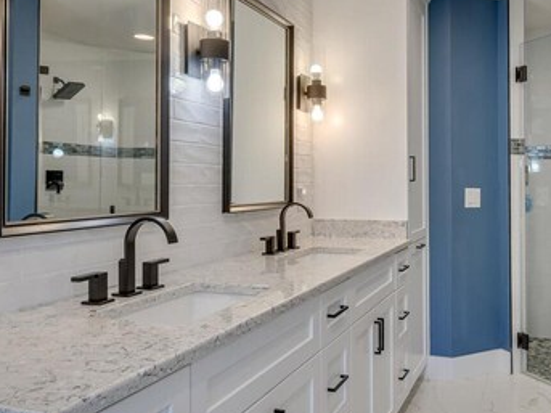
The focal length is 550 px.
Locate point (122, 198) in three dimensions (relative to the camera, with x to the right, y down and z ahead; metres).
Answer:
(-0.46, -0.03, 1.78)

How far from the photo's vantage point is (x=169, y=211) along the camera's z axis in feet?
6.46

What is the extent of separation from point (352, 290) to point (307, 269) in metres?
0.20

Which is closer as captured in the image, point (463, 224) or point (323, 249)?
point (323, 249)

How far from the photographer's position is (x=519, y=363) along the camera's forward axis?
11.3ft

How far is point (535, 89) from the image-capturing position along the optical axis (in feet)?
11.2

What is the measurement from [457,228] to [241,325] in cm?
243

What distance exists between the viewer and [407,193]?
2.92 m

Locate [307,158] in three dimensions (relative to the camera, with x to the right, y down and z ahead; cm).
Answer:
(19, -27, 305)

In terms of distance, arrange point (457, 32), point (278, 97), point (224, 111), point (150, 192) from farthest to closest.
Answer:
point (457, 32) > point (278, 97) > point (224, 111) > point (150, 192)

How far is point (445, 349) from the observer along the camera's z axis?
11.2 ft

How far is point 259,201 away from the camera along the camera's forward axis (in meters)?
2.52

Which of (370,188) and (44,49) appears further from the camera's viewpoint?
(370,188)

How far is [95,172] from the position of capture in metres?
1.68

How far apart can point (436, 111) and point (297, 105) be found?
3.33 feet

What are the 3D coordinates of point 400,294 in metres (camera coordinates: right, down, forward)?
(0.65, 0.46, 2.80)

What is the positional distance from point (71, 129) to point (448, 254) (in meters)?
2.48

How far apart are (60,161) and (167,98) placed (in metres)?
0.48

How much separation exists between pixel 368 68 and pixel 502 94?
3.59 feet

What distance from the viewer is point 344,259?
229cm

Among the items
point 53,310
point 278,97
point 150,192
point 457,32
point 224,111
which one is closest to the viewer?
point 53,310

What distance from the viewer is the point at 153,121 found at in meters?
1.88

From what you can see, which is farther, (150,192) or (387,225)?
(387,225)
